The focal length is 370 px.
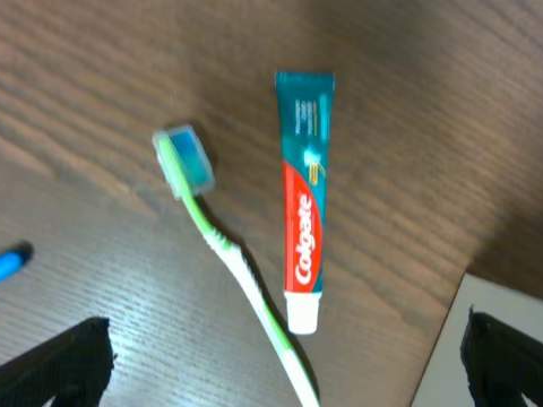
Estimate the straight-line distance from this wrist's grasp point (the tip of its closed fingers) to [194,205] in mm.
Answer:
119

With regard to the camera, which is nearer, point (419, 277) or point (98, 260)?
point (98, 260)

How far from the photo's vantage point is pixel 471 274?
23.6 centimetres

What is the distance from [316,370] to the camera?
22.4 cm

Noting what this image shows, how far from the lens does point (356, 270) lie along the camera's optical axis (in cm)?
22.5

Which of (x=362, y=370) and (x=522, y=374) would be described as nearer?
(x=522, y=374)

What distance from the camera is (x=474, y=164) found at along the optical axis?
0.763 ft

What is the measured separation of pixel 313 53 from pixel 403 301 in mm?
162

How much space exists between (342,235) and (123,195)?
12.8 centimetres

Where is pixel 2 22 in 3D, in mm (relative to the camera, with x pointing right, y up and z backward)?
(-141, 95, -194)

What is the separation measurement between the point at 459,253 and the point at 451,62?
122 mm

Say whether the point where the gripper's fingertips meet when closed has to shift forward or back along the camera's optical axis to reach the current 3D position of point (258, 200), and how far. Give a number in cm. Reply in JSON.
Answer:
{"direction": "forward", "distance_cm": 12.0}

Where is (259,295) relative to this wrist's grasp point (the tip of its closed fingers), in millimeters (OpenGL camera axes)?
(-8, -18, -113)

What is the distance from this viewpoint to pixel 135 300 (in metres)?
0.208

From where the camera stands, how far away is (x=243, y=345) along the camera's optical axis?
0.218 m

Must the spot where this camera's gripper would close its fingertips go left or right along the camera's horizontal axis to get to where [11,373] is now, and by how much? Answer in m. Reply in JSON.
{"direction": "left", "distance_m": 0.047}

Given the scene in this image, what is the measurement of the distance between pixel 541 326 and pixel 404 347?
0.083m

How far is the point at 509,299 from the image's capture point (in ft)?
0.636

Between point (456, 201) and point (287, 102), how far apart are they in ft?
0.412

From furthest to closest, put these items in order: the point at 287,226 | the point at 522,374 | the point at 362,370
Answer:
1. the point at 362,370
2. the point at 287,226
3. the point at 522,374

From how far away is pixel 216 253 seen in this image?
213 mm

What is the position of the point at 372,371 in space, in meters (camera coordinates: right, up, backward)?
(0.064, -0.106, -0.229)

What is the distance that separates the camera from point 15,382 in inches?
2.50

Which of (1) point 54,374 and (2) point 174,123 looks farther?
(2) point 174,123

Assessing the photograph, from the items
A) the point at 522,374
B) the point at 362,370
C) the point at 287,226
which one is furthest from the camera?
the point at 362,370

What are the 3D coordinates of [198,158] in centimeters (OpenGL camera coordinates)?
(-3.9, 2.4, -19.9)
